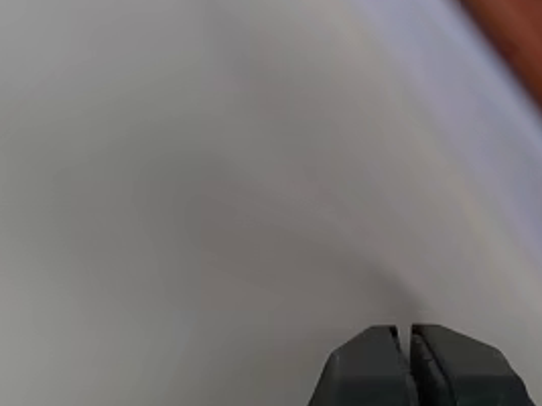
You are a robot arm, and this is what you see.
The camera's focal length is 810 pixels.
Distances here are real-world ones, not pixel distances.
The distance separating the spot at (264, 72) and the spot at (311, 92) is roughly 0.8 cm.
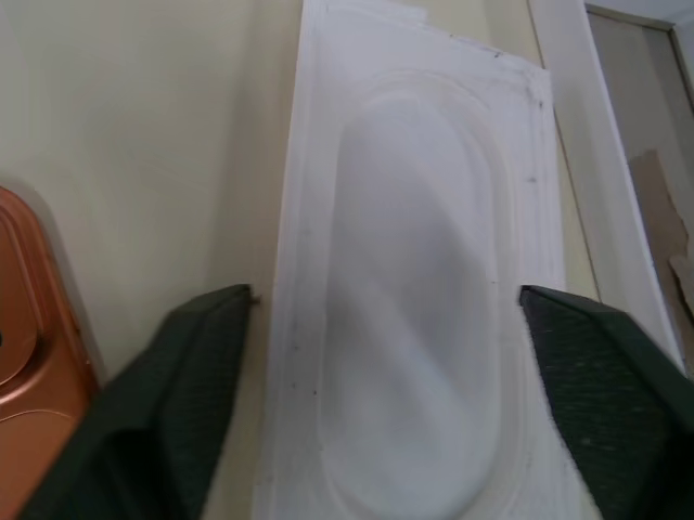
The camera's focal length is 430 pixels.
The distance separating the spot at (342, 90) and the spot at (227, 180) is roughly 4.0 cm.
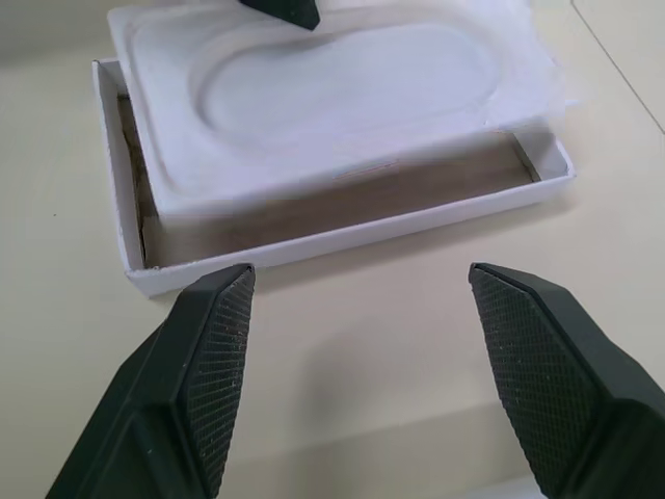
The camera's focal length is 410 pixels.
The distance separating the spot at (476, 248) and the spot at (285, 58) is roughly 10.6 cm.
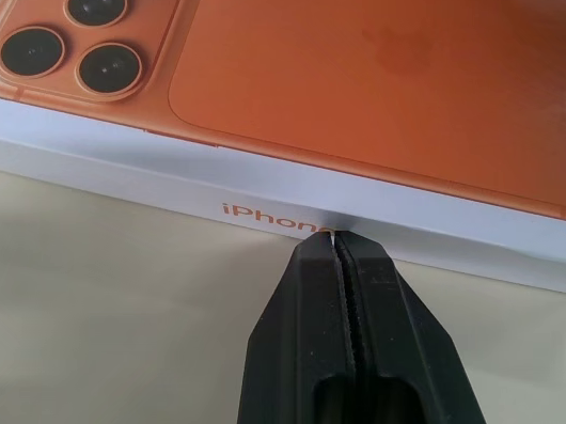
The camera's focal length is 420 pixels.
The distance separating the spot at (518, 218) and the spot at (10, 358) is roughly 11.7 cm.
